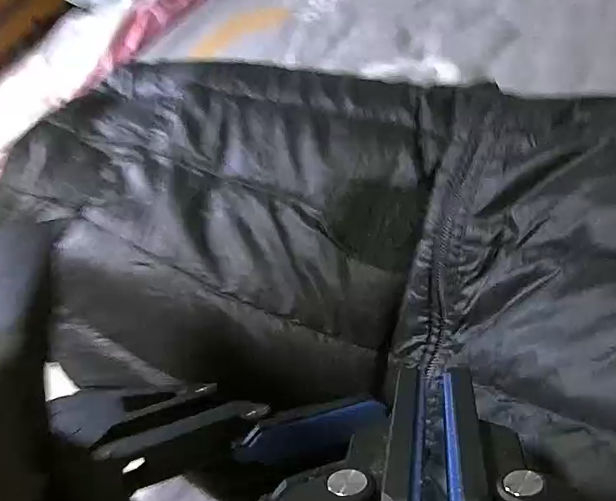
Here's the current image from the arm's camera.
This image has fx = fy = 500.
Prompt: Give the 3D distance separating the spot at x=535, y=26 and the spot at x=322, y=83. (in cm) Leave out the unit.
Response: 24.8

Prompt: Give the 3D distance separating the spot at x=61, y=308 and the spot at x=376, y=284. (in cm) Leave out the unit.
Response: 15.7

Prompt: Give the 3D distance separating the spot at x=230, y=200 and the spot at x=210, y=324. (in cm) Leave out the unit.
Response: 5.2

